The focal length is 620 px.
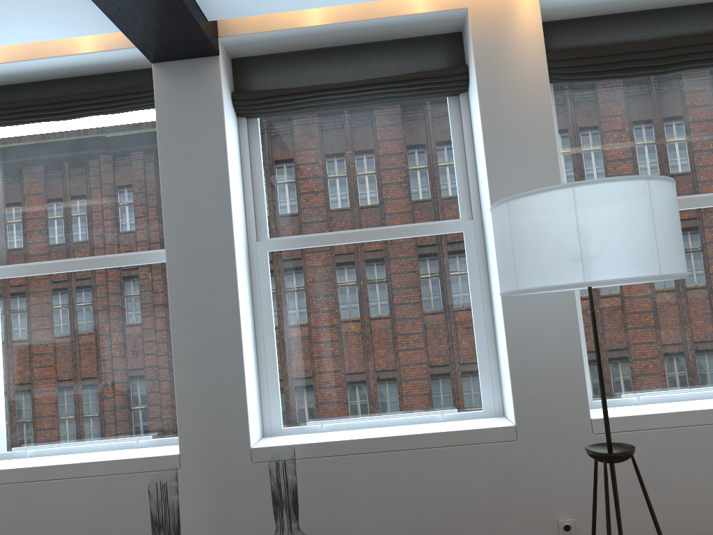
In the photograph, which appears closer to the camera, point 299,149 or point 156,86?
point 156,86

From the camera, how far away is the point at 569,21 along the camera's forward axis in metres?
3.73

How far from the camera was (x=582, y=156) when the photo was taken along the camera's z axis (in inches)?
148

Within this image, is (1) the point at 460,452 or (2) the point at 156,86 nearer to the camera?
(1) the point at 460,452

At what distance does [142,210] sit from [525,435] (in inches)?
104

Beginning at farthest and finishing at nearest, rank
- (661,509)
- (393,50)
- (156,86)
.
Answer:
(393,50)
(156,86)
(661,509)

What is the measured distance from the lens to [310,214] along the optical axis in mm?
3820

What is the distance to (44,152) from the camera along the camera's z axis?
3946mm

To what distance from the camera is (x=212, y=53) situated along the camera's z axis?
352cm

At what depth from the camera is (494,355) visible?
365 centimetres

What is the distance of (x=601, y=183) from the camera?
7.00ft

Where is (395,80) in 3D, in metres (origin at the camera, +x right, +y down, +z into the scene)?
(0.23, -1.11, 3.66)

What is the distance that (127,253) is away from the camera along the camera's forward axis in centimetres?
386

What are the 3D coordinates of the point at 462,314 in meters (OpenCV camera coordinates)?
(0.63, 0.28, 3.69)

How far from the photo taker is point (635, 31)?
12.2ft

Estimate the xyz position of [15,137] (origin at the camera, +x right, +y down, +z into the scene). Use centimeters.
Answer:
(-219, -83, 396)

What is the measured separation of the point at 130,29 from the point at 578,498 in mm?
3361

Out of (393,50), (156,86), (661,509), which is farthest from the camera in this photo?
(393,50)

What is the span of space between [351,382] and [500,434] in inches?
36.0

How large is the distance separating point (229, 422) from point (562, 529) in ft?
6.10

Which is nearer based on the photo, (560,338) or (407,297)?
(560,338)

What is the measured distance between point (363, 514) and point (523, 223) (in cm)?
189

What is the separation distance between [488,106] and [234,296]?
5.79 ft
